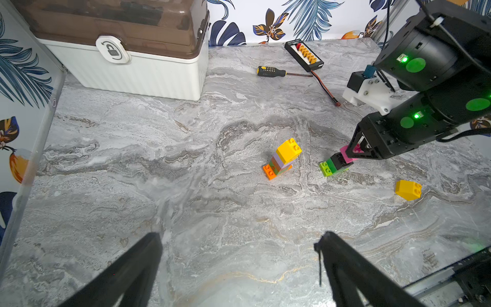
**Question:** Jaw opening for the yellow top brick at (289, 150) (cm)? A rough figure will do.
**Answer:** 4 cm wide.

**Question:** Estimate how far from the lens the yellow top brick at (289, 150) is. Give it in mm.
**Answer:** Looks like 323 mm.

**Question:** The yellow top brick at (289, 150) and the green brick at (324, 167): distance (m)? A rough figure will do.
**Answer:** approx 0.14 m

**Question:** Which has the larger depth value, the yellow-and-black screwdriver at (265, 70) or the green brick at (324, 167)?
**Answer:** The yellow-and-black screwdriver is further away.

